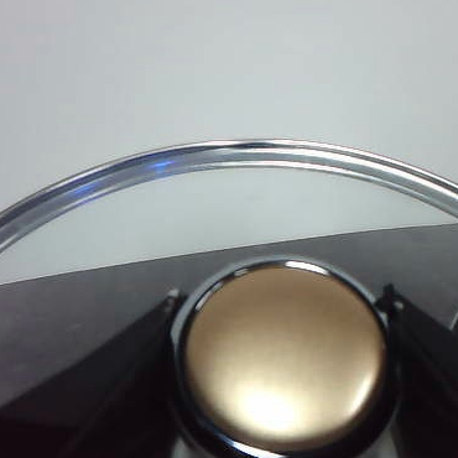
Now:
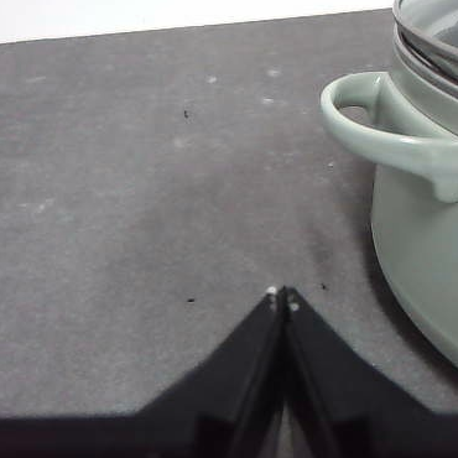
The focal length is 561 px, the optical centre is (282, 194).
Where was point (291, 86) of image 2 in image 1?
hidden
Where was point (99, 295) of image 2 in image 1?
out of view
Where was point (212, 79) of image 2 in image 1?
hidden
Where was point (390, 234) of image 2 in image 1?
out of view
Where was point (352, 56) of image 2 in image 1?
hidden
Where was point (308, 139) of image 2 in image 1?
hidden
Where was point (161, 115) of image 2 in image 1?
hidden
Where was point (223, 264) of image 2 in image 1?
out of view
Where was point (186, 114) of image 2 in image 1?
hidden
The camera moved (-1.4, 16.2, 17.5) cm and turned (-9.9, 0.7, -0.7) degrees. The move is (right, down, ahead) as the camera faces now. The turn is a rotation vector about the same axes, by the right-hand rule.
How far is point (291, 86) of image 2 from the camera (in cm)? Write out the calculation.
In image 1: hidden, so can't triangulate
Depth by eye ~ 55.8 cm
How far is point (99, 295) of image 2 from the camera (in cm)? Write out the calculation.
In image 1: out of view, so can't triangulate
Depth by eye ~ 31.2 cm
